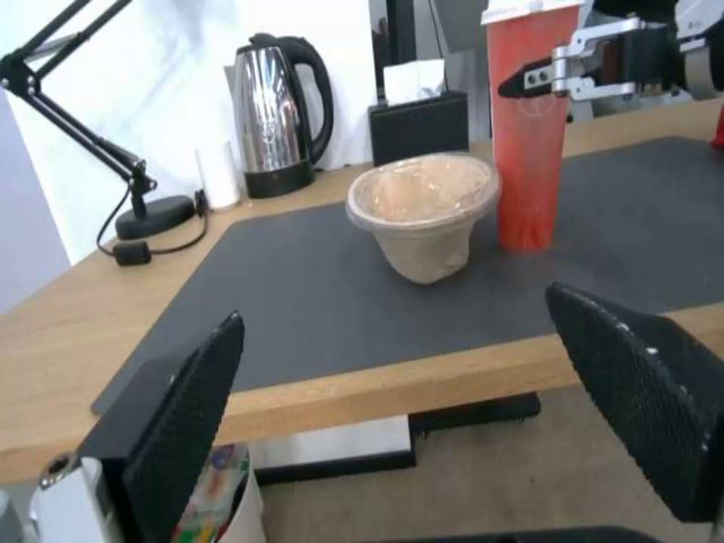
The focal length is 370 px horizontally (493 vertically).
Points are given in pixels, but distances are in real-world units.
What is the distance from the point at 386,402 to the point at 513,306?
0.129 meters

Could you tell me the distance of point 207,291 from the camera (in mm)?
441

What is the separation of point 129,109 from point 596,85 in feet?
3.166

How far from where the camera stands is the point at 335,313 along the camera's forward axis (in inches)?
13.74

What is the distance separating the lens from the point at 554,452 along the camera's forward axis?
118.5cm

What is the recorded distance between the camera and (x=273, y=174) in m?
0.750

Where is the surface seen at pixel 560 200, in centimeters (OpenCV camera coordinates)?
(25.3, -7.4, 48.0)

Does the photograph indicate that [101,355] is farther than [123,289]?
No

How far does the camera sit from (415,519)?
1.065m

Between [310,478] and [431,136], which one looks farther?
[310,478]

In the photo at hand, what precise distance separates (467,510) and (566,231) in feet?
2.833

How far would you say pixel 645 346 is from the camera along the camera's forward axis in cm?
8.3

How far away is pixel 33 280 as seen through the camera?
90.3 cm

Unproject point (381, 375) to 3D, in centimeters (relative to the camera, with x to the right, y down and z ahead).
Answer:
(1.2, 5.4, 26.8)

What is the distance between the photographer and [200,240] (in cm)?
61.5

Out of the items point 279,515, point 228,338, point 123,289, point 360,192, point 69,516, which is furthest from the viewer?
point 279,515

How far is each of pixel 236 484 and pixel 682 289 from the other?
0.867 metres

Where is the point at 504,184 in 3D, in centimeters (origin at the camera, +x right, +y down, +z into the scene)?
(14.0, -6.9, 37.0)

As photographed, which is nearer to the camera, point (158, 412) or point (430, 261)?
point (158, 412)

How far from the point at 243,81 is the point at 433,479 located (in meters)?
0.994

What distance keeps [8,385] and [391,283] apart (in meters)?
0.374

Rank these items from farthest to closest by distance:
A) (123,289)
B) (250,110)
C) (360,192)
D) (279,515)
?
(279,515)
(250,110)
(123,289)
(360,192)

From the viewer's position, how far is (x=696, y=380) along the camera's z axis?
2.88 inches
